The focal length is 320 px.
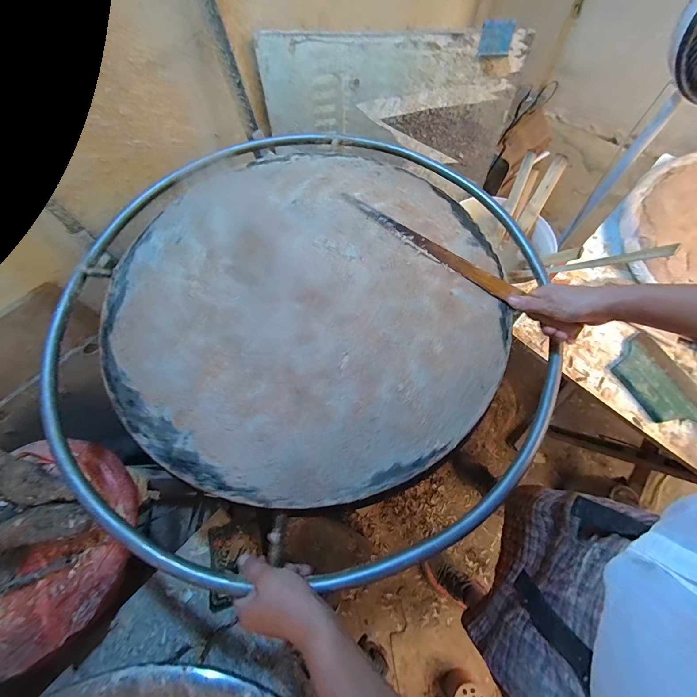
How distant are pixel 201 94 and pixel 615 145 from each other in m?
2.377

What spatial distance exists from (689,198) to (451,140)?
591mm

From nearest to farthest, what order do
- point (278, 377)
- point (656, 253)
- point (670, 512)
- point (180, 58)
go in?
point (670, 512)
point (278, 377)
point (656, 253)
point (180, 58)

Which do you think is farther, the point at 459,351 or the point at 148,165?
the point at 148,165

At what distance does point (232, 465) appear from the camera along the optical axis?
40.4 centimetres

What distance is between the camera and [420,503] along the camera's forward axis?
1163 mm

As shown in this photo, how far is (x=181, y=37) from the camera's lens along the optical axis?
61.5cm

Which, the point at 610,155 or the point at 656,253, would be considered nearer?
the point at 656,253

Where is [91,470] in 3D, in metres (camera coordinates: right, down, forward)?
(-0.452, 0.215, 0.559)

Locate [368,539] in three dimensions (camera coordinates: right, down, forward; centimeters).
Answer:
(6.9, 65.6, 108.9)

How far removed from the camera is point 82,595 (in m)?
0.477

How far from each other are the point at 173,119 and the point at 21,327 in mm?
558

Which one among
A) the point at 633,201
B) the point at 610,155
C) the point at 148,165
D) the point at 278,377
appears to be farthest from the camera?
the point at 610,155

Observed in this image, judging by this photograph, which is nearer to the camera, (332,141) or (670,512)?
(670,512)

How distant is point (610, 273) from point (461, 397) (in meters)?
0.581

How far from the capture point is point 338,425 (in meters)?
0.426

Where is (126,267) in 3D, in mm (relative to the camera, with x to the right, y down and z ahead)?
(-375, -137, 535)

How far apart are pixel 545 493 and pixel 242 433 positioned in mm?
649

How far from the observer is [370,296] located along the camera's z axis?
50.1 centimetres

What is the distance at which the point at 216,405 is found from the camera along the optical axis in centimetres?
43.7

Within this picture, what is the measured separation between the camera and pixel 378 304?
49.5 centimetres

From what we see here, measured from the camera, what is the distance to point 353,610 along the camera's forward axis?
1.059 metres

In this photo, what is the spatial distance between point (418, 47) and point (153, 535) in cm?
143.5
